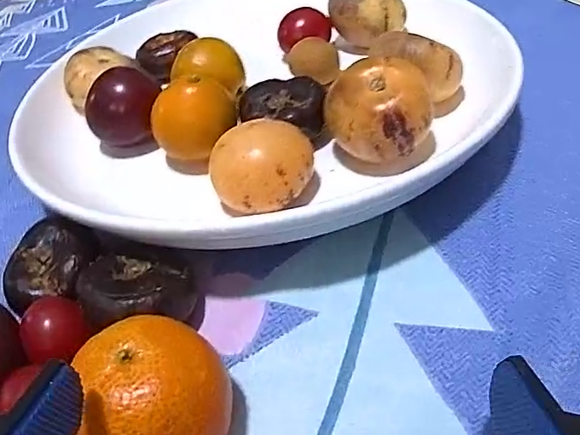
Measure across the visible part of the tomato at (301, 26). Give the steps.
True span ≈ 3.0 cm
Endpoints: (277, 34), (328, 19)
Span in pixels = √((328 − 277)² + (34 − 19)²) = 53 px
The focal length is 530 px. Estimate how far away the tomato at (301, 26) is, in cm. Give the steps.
Depth = focal length × true span ÷ span in pixels = 530 × 3.0 ÷ 53 = 30.0 cm
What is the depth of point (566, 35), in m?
0.303
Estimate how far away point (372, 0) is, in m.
0.273
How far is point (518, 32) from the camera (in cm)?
30.8
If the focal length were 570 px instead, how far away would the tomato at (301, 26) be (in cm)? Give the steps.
Depth = focal length × true span ÷ span in pixels = 570 × 3.0 ÷ 53 = 32.3 cm
